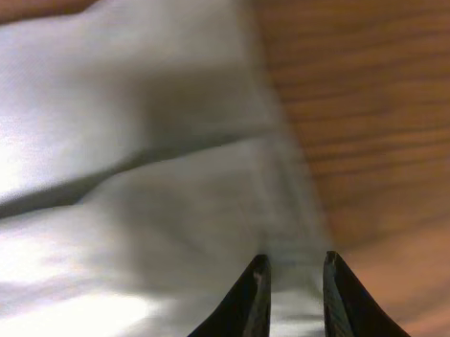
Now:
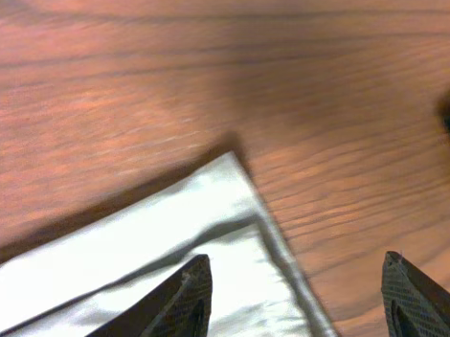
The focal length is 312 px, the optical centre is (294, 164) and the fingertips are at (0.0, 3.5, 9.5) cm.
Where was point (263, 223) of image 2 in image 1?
[273, 139]
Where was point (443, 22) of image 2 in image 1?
out of view
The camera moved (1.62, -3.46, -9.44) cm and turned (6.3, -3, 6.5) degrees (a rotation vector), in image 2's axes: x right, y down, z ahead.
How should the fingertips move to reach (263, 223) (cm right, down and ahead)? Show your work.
In image 1: (273, 139)
Lens distortion: small
Corrected for the turn = (273, 139) rotated by (-6.3, 3, -6.5) degrees = (289, 175)
Parallax in y = 175 - 223 = -48 px
Pixels from centre = 175 - 164 = 11 px
Depth = (focal length * move down - pixels from centre * move ahead) / parallax = (312 * (-3.46) - 11 * (-9.44)) / (-48) = (-1079.52 - (-103.84)) / (-48) = -975.68 / (-48) = 20.3 cm
Right of the camera = (x - centre x) * depth / focal length = (263 - 294) * 20.3 / 312 = -2.0 cm
Down from the camera = (y - centre y) * depth / focal length = (223 - 164) * 20.3 / 312 = 3.8 cm
From the fingertips = (right, down, depth) - fingertips = (-2.0, 3.8, 20.3) - (0.0, 3.5, 9.5) = (-2.0, 0.3, 10.8) cm
Between the fingers? no
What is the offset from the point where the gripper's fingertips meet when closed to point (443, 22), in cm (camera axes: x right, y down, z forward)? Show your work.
In image 1: out of view, so can't triangulate
Depth by eye ≈ 22.4 cm
Right of the camera = (x - centre x) * depth / focal length = (443 - 294) * 22.4 / 312 = 10.7 cm
Down from the camera = (y - centre y) * depth / focal length = (22 - 164) * 22.4 / 312 = -10.2 cm
From the fingertips = (right, down, depth) - fingertips = (10.7, -10.2, 22.4) - (0.0, 3.5, 9.5) = (10.7, -13.7, 12.9) cm
Between the fingers? no
